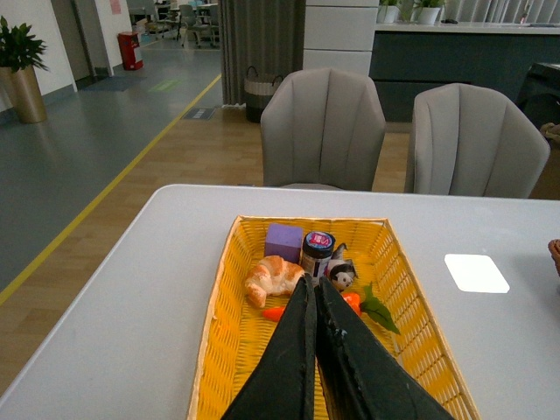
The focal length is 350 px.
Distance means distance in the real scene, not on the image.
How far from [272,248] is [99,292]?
0.947 feet

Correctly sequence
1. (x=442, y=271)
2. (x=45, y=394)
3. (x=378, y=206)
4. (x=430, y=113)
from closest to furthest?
(x=45, y=394), (x=442, y=271), (x=378, y=206), (x=430, y=113)

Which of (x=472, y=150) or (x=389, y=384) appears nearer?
(x=389, y=384)

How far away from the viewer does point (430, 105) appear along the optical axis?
1056 millimetres

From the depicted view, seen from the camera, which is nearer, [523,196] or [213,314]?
[213,314]

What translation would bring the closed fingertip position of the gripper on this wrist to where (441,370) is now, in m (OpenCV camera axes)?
(0.175, 0.155, 0.291)

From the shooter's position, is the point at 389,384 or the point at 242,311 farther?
the point at 242,311

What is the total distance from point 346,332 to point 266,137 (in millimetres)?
1105

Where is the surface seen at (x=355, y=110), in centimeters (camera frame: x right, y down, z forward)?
(24.0, -32.9, 109.9)

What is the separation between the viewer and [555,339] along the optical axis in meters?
0.492

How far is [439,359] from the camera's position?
402 mm

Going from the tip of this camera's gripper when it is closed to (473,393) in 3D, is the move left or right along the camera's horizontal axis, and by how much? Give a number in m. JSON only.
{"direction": "right", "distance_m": 0.225}

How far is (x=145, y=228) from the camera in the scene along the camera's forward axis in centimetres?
71.6

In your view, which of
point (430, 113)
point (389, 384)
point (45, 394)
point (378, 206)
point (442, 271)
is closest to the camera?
point (389, 384)

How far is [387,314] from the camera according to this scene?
1.550 ft

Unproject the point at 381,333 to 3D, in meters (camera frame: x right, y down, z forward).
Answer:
(0.143, 0.165, 0.485)

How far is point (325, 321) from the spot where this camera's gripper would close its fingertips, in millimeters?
22

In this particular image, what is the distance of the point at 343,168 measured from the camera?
1.196 metres

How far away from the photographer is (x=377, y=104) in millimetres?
1069

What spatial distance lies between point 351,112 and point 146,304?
852mm

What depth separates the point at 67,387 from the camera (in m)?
0.424

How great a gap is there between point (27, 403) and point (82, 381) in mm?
58

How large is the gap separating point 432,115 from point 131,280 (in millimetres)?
957

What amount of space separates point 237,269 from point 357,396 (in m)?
0.494

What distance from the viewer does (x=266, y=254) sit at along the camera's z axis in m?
0.559

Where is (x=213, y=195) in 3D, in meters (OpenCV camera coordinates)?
(-0.157, -0.047, 0.839)

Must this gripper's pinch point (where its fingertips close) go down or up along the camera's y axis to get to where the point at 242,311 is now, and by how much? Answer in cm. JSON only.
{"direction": "down", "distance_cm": 11.9}
